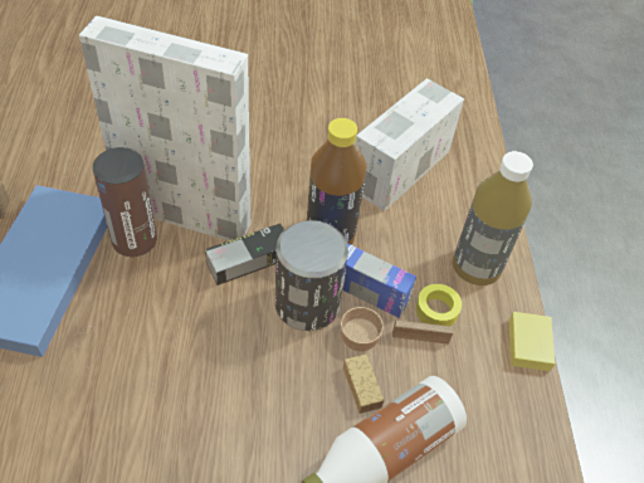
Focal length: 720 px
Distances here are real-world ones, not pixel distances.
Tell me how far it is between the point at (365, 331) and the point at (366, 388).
0.078 meters
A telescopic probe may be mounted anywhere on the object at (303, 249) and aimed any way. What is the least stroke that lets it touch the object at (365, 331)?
0.010 meters
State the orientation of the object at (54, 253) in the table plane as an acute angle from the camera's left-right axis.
79°
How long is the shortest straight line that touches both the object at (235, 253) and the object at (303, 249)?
0.030 meters
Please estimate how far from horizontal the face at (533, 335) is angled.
0°
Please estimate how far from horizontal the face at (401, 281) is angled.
0°
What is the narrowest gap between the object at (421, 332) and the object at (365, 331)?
0.013 meters
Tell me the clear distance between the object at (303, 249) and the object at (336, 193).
0.041 meters
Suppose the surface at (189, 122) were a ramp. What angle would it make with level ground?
90°
